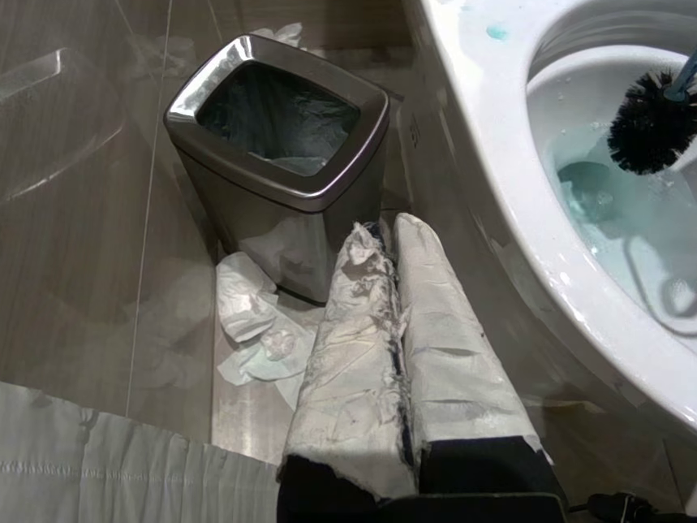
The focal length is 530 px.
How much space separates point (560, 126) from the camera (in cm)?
55.2

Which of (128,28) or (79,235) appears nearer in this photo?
(79,235)

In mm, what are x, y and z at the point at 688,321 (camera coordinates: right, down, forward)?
(327, 57, 507)

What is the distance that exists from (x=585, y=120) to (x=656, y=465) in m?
0.452

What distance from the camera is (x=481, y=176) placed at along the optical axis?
16.03 inches

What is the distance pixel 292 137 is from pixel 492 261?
381 mm

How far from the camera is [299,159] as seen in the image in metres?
0.720

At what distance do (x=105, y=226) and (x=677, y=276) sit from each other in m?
0.545

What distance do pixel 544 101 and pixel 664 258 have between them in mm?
207

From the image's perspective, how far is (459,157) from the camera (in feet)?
1.438

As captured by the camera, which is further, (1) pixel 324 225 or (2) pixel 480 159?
(1) pixel 324 225

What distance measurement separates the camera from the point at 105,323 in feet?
1.357

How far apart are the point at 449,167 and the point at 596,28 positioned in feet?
0.675

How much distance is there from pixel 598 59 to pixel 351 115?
26.2cm

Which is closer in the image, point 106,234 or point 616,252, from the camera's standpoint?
point 106,234

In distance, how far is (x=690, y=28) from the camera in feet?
1.665

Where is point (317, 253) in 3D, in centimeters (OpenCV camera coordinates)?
(-3.6, -1.0, 64.0)

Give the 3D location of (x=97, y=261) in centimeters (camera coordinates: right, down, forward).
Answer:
(-19.7, -0.1, 41.3)

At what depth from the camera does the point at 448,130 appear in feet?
1.493

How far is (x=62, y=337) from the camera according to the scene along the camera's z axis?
0.347 meters

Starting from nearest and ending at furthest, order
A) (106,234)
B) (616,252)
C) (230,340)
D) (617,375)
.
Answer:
(617,375) → (106,234) → (616,252) → (230,340)

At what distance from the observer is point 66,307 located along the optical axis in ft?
1.173

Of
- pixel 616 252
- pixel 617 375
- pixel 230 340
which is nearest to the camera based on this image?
pixel 617 375
